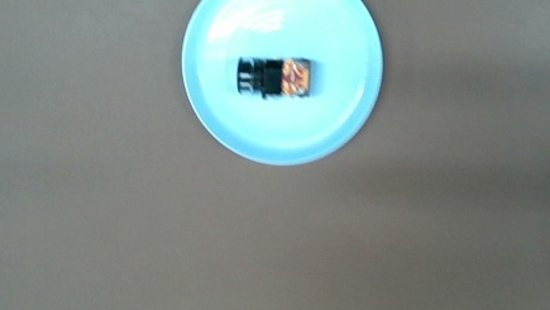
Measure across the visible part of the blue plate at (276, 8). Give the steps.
Actual size ≈ 18.7 cm
Edges: (182, 63), (382, 63)
Apparent size = 382 − 182 = 200 px
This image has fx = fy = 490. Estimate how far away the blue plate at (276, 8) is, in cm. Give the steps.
Distance from the camera = focal length × actual size ÷ apparent size = 490 × 18.7 ÷ 200 = 45.8 cm
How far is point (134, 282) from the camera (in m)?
0.535
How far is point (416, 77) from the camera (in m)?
0.465
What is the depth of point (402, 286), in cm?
51.2
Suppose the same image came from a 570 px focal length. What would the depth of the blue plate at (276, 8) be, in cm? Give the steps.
Distance from the camera = focal length × actual size ÷ apparent size = 570 × 18.7 ÷ 200 = 53.3 cm
